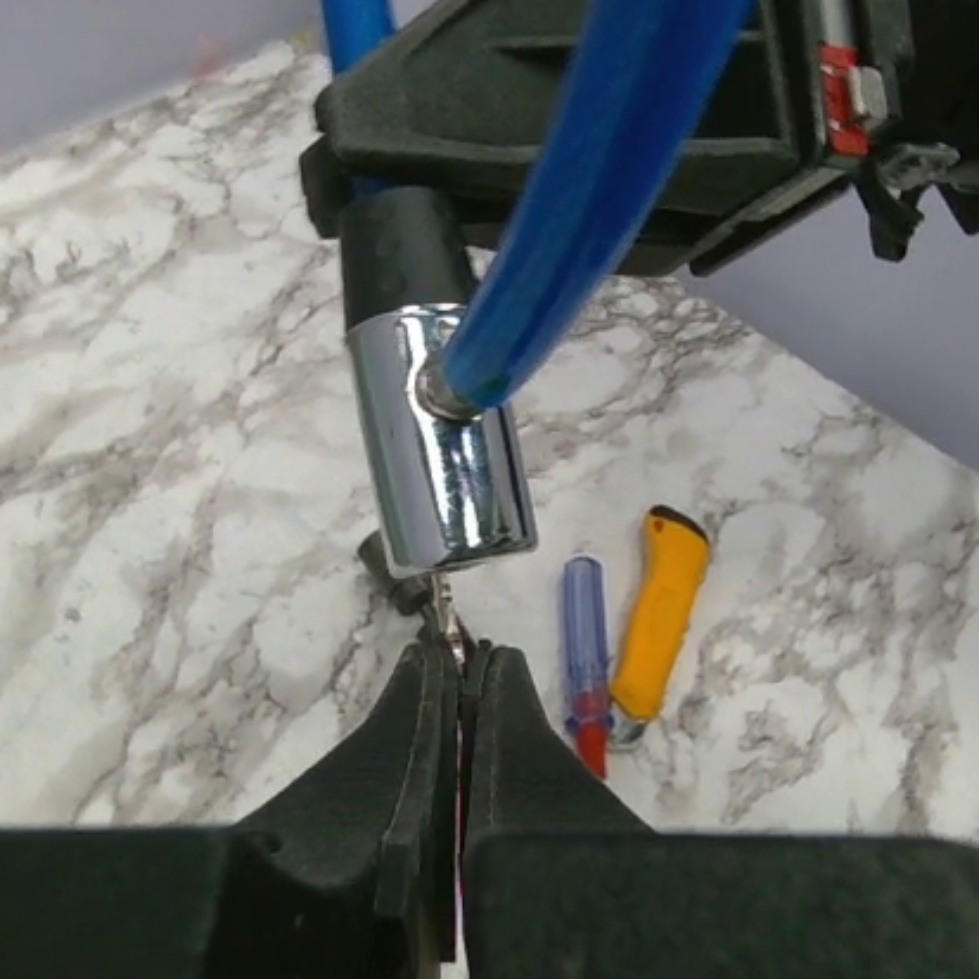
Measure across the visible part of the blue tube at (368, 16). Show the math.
Real size: about 1.1 cm
Opposite edges: (326, 23), (392, 13)
Size in the image = sqrt((392 - 326)^2 + (23 - 13)^2) = 67 px
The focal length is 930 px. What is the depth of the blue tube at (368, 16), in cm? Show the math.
Depth = focal length * real size / size in the image = 930 * 1.1 / 67 = 15.3 cm
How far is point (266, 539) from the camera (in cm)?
48.2
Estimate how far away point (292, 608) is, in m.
0.46
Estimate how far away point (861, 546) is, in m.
0.57
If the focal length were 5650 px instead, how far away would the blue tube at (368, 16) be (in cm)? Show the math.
Depth = focal length * real size / size in the image = 5650 * 1.1 / 67 = 92.8 cm
